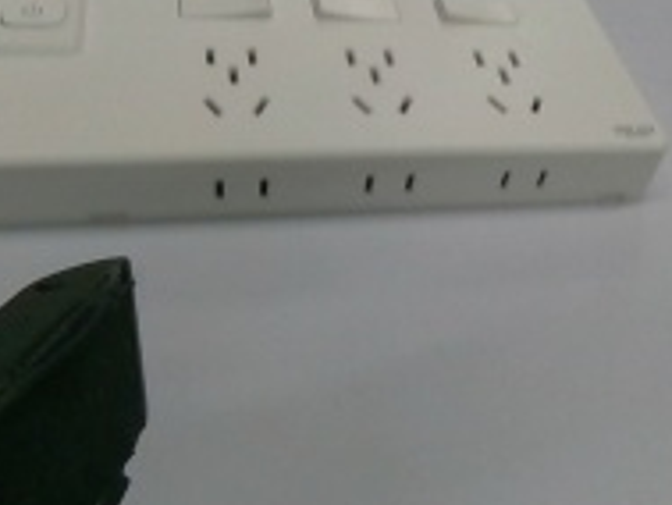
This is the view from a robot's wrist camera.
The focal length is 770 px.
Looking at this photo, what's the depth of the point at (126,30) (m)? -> 0.244 m.
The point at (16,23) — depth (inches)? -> The point at (16,23) sits about 9.3 in away.
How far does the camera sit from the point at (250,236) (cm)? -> Roughly 23.1 cm.
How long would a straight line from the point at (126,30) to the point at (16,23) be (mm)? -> About 31 mm.
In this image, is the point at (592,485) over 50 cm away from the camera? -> no
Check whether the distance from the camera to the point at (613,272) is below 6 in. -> no
